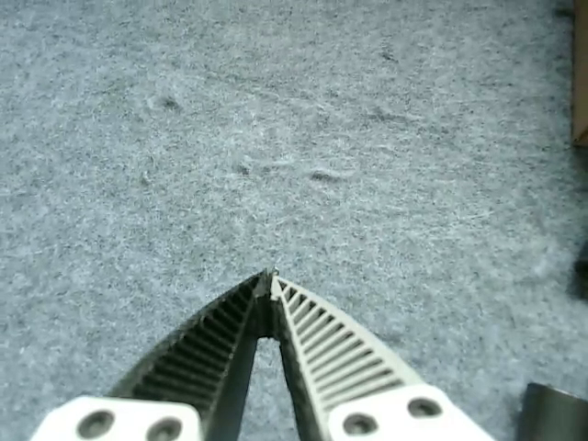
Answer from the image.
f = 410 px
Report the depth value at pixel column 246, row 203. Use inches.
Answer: Approximately 7.2 inches.
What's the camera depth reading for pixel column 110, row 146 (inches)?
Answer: It's 7.9 inches away.
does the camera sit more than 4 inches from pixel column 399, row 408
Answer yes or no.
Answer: No.
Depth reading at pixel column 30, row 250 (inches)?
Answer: 7.2 inches.
